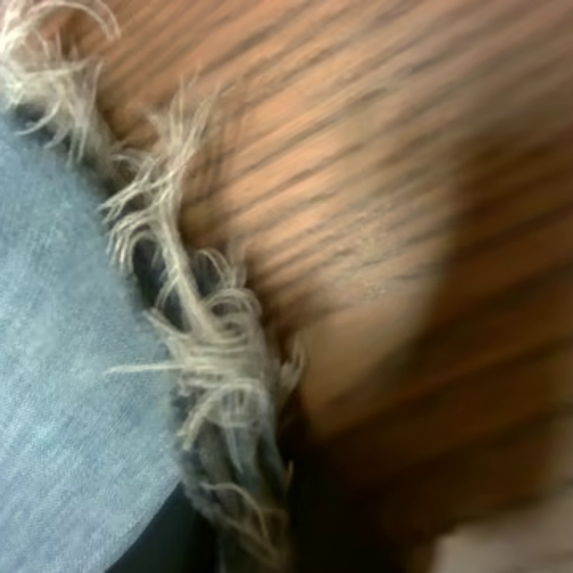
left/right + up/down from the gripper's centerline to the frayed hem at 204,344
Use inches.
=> left: 0.4 inches and up: 0.8 inches
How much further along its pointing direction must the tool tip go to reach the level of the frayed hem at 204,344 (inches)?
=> roughly 0.4 inches
